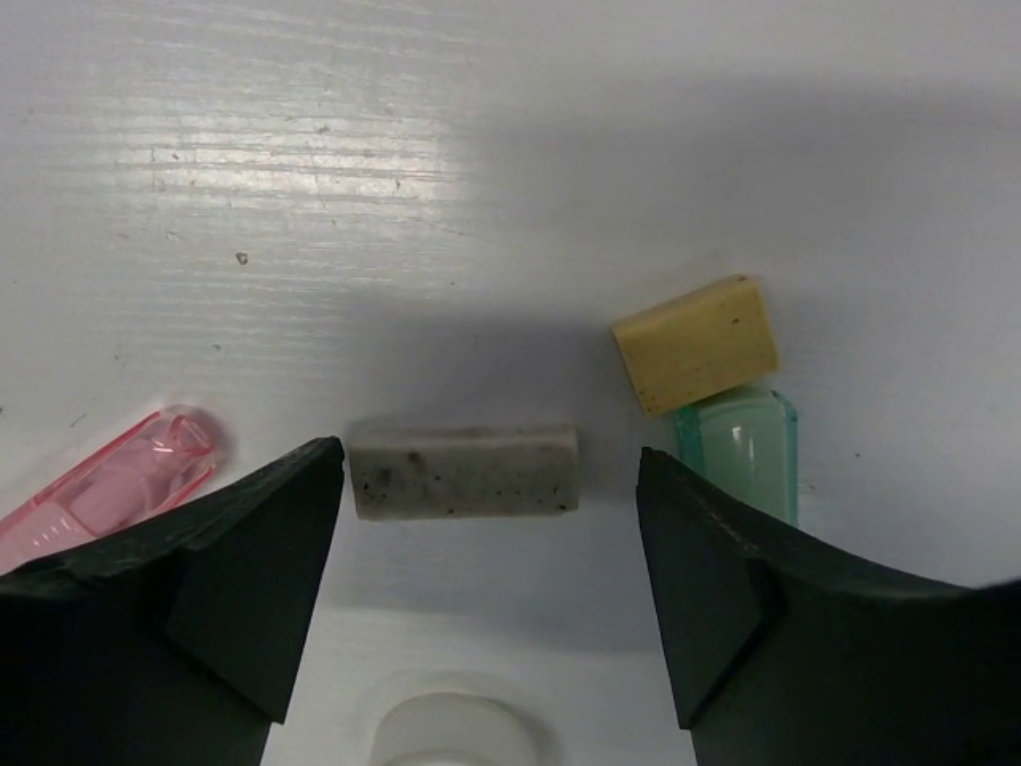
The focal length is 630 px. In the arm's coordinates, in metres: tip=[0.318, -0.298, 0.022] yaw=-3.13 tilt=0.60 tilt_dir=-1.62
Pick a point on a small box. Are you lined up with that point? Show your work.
Small box: pixel (699, 343)
Spot straight below the gripper: (485, 458)
Offset right in the image ≈ 0.047 m
Offset up in the image ≈ 0.029 m
Image right, in the arm's axes = (cos(yaw), sin(yaw)) = (cos(-3.13), sin(-3.13)) = (-1.000, -0.012)
Image up, in the arm's axes = (-sin(yaw), cos(yaw)) = (0.012, -1.000)
Move = offset right × image right + offset up × image up = 0.047 × (-1.000, -0.012) + 0.029 × (0.012, -1.000) = (-0.047, -0.030) m
Target = tip + move = (0.318, -0.298) + (-0.047, -0.030) = (0.271, -0.328) m
Distance to move = √((-0.047)² + (-0.030)²) = 0.056 m
Lined up (within 0.02 m)? 0.056 ≥ 0.02, so no
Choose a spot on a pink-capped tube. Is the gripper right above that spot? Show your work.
Pink-capped tube: pixel (150, 469)
Spot straight below the gripper: (485, 458)
Offset right in the image ≈ -0.081 m
Offset up in the image ≈ -0.004 m
Image right, in the arm's axes = (cos(yaw), sin(yaw)) = (cos(-3.13), sin(-3.13)) = (-1.000, -0.012)
Image up, in the arm's axes = (-sin(yaw), cos(yaw)) = (0.012, -1.000)
Move = offset right × image right + offset up × image up = -0.081 × (-1.000, -0.012) + (-0.004) × (0.012, -1.000) = (0.081, 0.005) m
Target = tip + move = (0.318, -0.298) + (0.081, 0.005) = (0.399, -0.293) m
Distance to move = √(0.081² + 0.005²) = 0.081 m
Lined up (within 0.02 m)? 0.081 ≥ 0.02, so no
